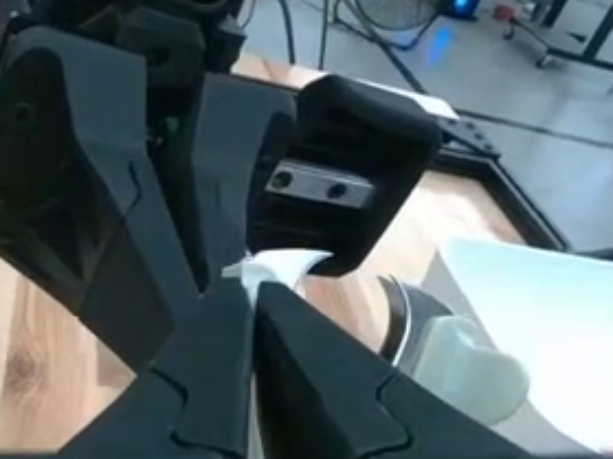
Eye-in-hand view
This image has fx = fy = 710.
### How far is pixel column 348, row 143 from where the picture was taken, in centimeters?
21.2 cm

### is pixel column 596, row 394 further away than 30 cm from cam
yes

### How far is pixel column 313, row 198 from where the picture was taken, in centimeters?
21.9 cm

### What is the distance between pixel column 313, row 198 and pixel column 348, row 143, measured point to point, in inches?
0.8 in

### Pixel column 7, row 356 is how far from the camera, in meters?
0.324 m

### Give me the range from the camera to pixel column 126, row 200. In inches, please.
5.5 in

